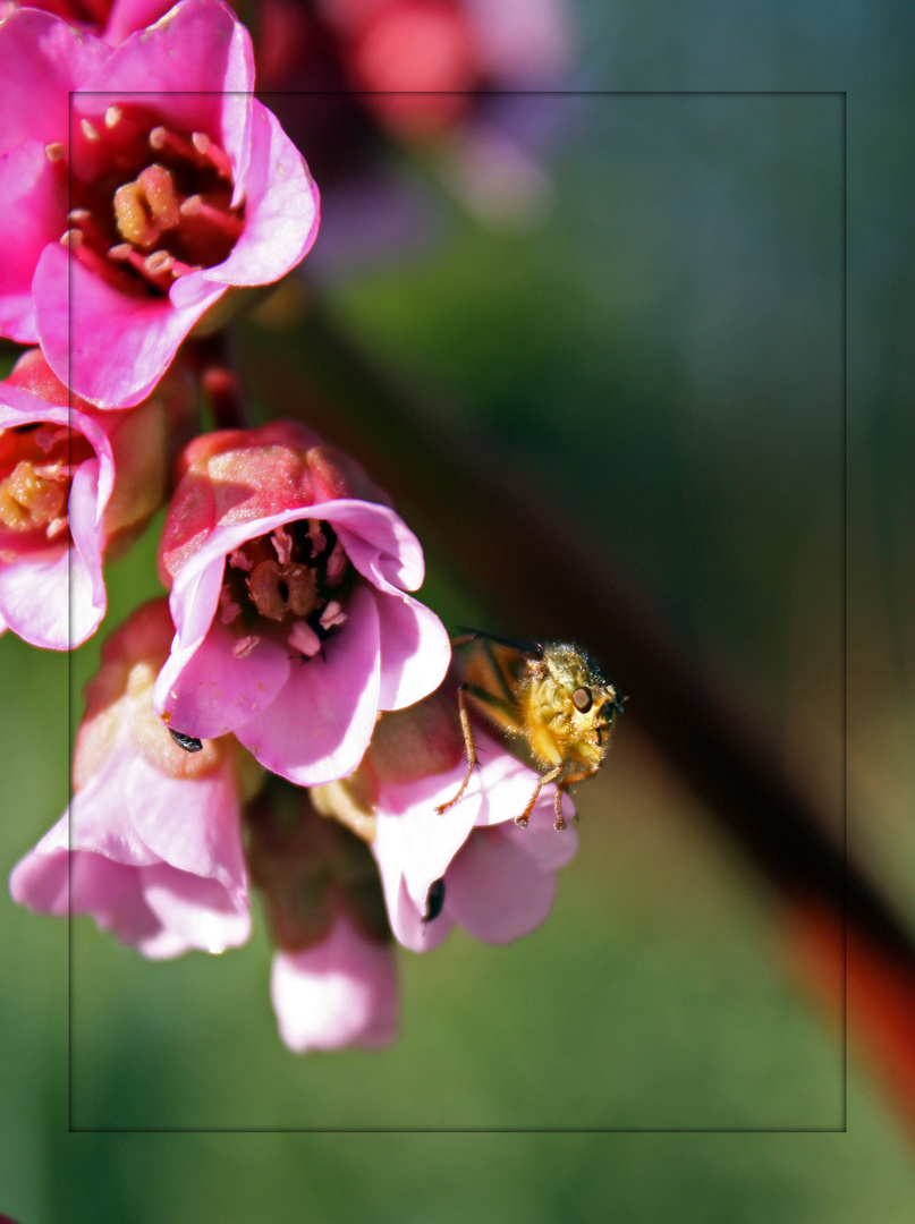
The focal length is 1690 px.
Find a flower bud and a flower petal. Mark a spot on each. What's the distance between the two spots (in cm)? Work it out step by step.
Flower bud: pixel (145, 815), depth ≈ 9.2 cm
Flower petal: pixel (323, 704), depth ≈ 9.0 cm
Difference in the image plane ≈ 1.2 cm
Depth difference = 9.2 − 9.0 = 0.2 cm
Distance = √(difference in the image plane² + depth difference²) = √(1.2² + 0.2²) = 1.2 cm
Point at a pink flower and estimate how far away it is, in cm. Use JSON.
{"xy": [290, 602], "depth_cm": 9.4}
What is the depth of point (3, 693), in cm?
13.8
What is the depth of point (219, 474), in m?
0.092
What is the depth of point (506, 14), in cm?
13.9
